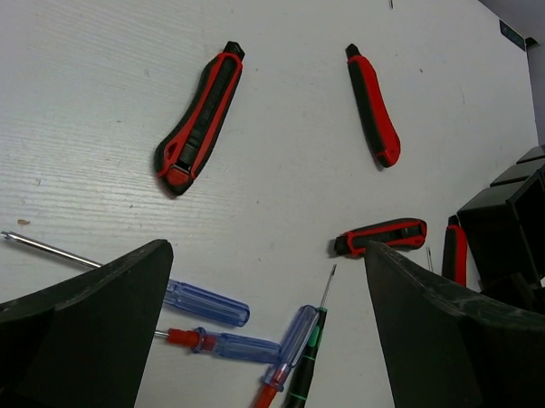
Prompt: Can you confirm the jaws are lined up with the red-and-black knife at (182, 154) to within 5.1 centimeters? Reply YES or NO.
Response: NO.

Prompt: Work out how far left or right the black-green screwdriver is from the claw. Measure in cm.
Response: For the black-green screwdriver: 2.2 centimeters to the right.

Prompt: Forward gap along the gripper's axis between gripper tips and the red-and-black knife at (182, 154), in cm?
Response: About 13.7 centimeters along the axis.

